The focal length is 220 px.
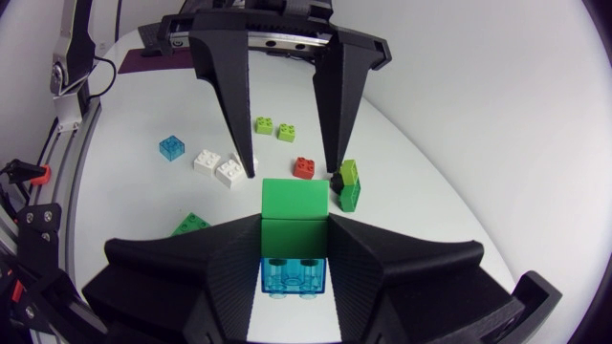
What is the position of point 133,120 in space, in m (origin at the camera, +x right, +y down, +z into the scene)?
(-0.318, -0.078, 0.328)

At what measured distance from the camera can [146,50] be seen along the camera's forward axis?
0.541 meters

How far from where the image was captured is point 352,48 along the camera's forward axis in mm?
112

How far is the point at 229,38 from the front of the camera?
0.091 meters

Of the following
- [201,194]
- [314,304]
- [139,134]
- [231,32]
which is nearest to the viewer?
[231,32]

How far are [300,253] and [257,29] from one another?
0.417 feet

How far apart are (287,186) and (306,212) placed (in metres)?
0.015

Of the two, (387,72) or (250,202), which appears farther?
(387,72)

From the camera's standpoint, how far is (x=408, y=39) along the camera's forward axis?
0.620 m

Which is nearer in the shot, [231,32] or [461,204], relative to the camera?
[231,32]

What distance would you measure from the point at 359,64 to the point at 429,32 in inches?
27.90

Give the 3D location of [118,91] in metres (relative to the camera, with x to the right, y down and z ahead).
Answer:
(-0.437, -0.171, 0.374)

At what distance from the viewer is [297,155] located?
1.369 ft

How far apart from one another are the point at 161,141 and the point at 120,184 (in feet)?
0.321

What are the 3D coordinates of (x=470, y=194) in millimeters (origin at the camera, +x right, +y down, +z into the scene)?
(549, 105, 523)

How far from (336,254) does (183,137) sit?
35.5cm

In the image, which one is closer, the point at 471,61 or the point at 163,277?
the point at 163,277

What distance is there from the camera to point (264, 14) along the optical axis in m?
0.101

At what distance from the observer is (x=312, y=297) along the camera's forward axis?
9.3cm

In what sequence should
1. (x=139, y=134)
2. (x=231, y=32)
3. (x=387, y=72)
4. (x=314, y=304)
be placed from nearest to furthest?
(x=231, y=32)
(x=314, y=304)
(x=139, y=134)
(x=387, y=72)

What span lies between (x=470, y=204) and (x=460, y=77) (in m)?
0.403

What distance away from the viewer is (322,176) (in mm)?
395

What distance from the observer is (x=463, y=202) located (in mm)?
525
